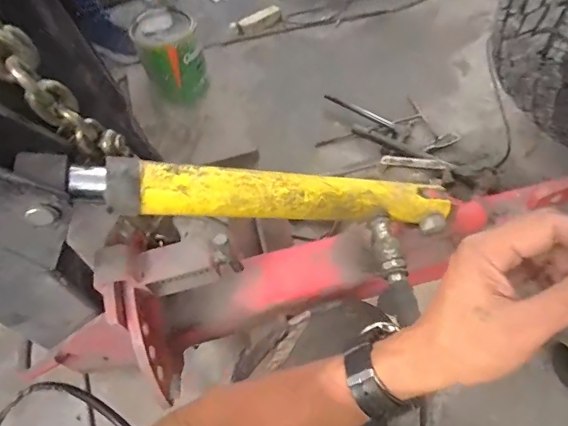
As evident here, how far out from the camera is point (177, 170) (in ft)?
1.432

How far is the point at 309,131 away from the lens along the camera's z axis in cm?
112.0

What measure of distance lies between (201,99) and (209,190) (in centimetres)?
79.5

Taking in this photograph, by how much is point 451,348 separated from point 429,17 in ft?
4.316

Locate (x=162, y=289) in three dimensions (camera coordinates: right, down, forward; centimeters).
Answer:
(-16.8, 10.6, 59.3)

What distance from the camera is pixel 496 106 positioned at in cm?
110.2

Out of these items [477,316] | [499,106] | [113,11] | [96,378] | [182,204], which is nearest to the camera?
[477,316]

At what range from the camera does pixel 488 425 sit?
2.336ft

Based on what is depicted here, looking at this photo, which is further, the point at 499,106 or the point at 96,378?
the point at 499,106

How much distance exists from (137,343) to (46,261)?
17.3cm

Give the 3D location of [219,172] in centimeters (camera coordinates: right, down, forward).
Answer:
(-6.7, -4.3, 45.0)

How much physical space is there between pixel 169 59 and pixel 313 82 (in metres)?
0.382

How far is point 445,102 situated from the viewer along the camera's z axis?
44.31 inches

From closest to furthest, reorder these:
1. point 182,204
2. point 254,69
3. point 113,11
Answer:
1. point 182,204
2. point 254,69
3. point 113,11

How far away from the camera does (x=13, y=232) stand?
397 millimetres

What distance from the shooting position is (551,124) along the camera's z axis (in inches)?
32.69

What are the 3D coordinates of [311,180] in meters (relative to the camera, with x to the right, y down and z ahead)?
(0.034, -0.039, 0.501)

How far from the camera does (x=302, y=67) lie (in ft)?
3.876

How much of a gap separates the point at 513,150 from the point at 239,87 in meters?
0.738

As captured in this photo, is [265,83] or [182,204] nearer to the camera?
[182,204]

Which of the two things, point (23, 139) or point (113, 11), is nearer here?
point (23, 139)

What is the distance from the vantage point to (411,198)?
0.557 metres

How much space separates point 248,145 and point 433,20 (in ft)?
2.401
